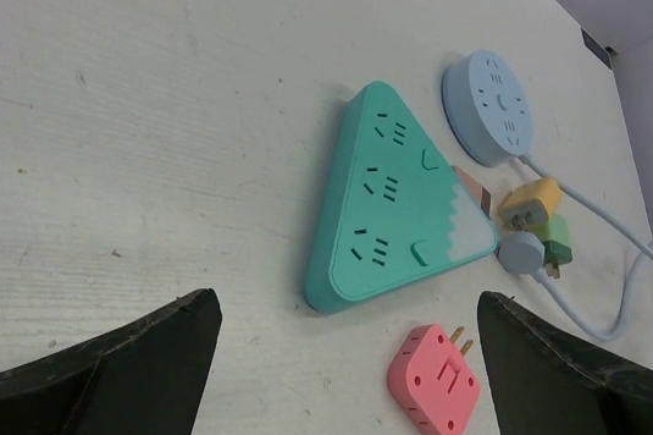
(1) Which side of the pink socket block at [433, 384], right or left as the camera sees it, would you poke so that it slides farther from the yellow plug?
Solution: right
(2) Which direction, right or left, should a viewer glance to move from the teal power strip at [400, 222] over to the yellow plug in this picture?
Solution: right
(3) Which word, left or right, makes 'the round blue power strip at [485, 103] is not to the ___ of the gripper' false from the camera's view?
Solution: right
